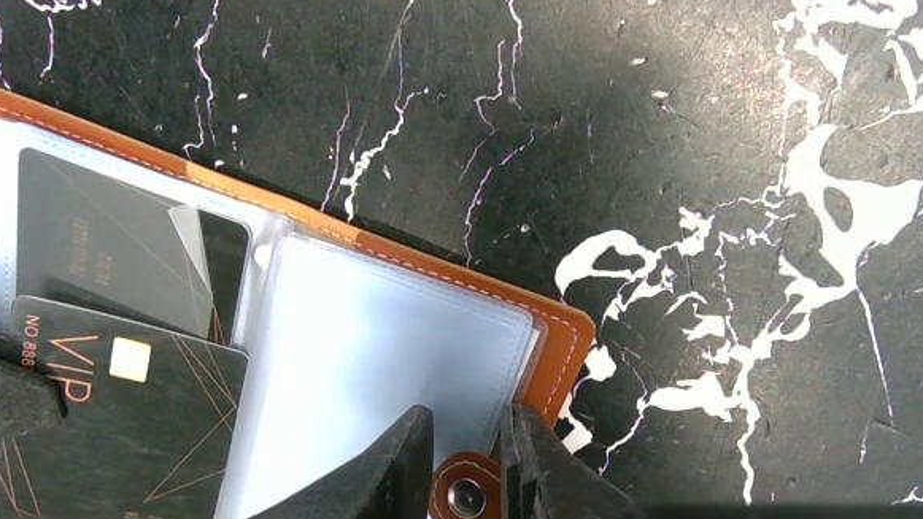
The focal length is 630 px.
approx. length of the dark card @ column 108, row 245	5.5 cm.
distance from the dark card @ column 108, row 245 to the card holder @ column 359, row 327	6.3 cm.
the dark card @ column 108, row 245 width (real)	3.1 cm.
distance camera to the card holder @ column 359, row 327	15.0 cm.
